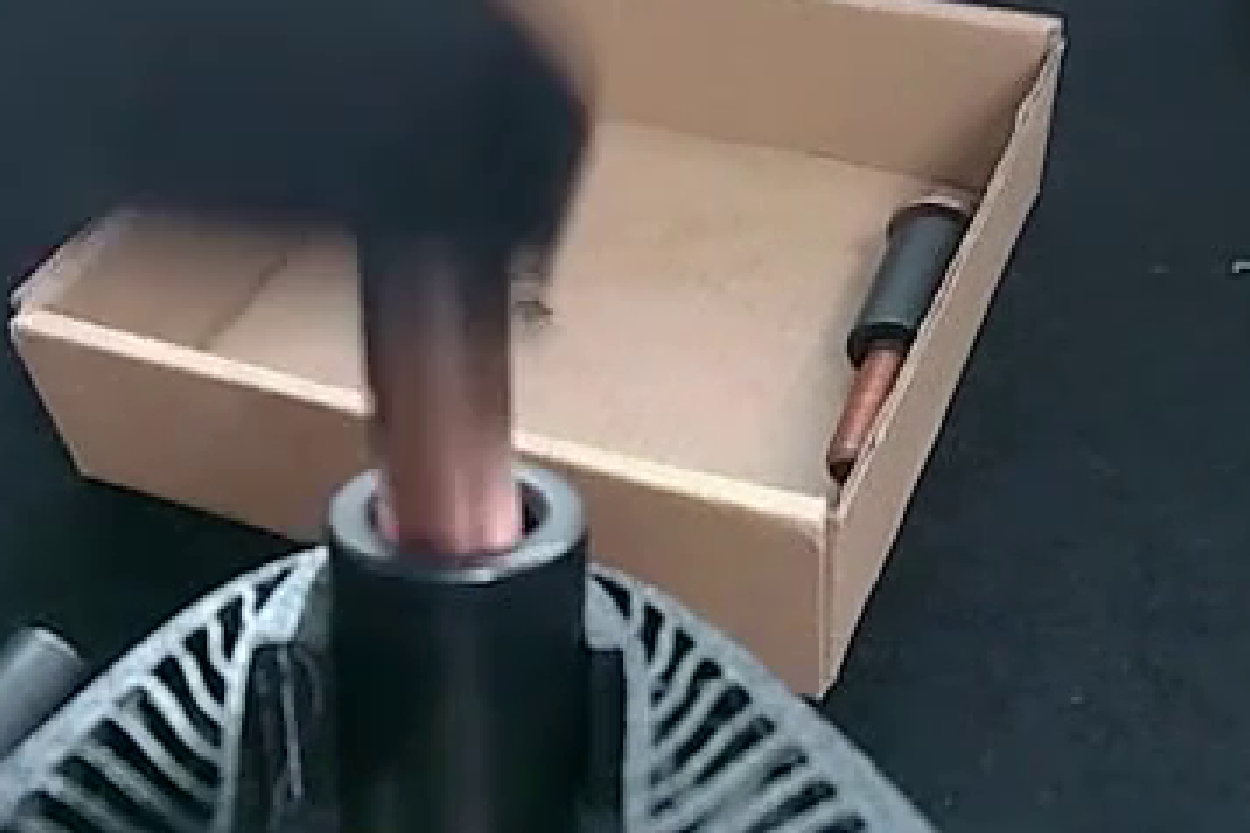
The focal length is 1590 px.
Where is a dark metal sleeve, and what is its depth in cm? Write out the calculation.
Position in the image: (460, 656)
Endpoints: (336, 724), (585, 718)
Size in pixels = √((585 - 336)² + (724 - 718)²) = 249 px
Real size ≈ 1.9 cm
Distance from the camera = focal length × real size / size in pixels = 1590 × 1.9 / 249 = 12.1 cm
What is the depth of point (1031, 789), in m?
0.245
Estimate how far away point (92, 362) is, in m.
0.292
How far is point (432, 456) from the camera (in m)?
0.109
